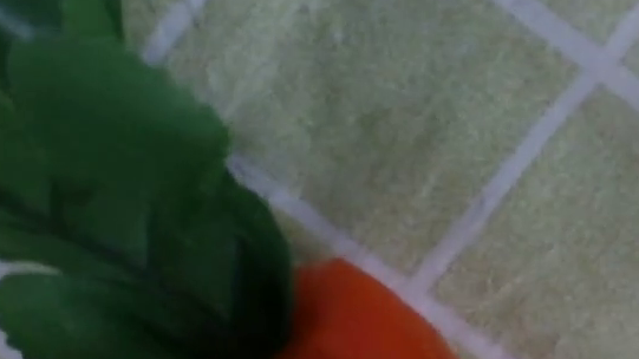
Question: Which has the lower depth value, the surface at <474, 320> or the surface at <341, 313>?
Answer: the surface at <341, 313>

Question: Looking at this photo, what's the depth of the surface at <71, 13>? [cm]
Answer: about 14 centimeters

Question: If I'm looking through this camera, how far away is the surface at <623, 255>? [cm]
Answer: about 15 centimeters

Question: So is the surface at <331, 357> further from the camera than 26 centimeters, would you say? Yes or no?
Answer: no

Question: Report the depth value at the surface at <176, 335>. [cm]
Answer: about 12 centimeters

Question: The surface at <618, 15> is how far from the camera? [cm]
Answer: about 14 centimeters

